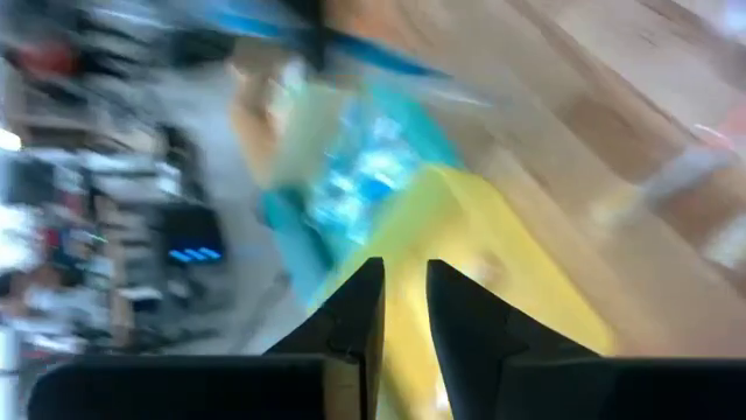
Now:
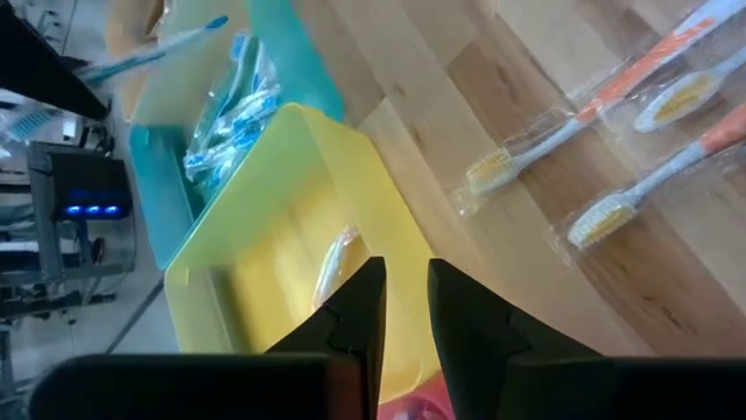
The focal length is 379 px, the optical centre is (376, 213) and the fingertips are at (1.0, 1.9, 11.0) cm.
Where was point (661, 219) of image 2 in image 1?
out of view
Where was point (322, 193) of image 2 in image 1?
[448, 231]
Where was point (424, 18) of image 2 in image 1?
[531, 75]
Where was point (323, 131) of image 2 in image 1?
[460, 185]
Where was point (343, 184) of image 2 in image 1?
[477, 224]
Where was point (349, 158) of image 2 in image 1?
[483, 204]
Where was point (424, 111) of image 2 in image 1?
[543, 154]
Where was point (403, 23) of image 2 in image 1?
[510, 81]
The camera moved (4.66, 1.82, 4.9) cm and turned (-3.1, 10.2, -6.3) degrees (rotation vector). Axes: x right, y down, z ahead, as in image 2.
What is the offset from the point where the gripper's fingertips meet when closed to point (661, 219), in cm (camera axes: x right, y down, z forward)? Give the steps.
Match in image 1: out of view, so can't triangulate
Depth by eye ≈ 17.0 cm
Right of the camera ≈ 13.0 cm
Down from the camera ≈ 0.3 cm
Offset = (right, down, depth) - fingertips = (13.0, 0.3, 17.0) - (1.0, 1.9, 11.0) = (12.0, -1.6, 6.0) cm
Between the fingers? no
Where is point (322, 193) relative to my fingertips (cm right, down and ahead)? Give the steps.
Match in image 1: (448, 231)
Lens distortion: small
Without the rotation = (448, 231) rotated by (3.1, -10.2, 6.3) degrees = (379, 214)
Parallax in x = 379 - 322 = 57 px
Pixels from centre = 379 - 376 = 3 px
Depth = (focal length * move right - pixels from centre * move ahead) / parallax = (379 * 4.66 - 3 * 4.9) / 57 = (1766.14 - 14.7) / 57 = 1751.44 / 57 = 30.7 cm
Right of the camera = (x - centre x) * depth / focal length = (322 - 376) * 30.7 / 379 = -4.4 cm
Down from the camera = (y - centre y) * depth / focal length = (193 - 213) * 30.7 / 379 = -1.6 cm
Offset = (right, down, depth) - fingertips = (-4.4, -1.6, 30.7) - (1.0, 1.9, 11.0) = (-5.4, -3.5, 19.7) cm
Between the fingers? no
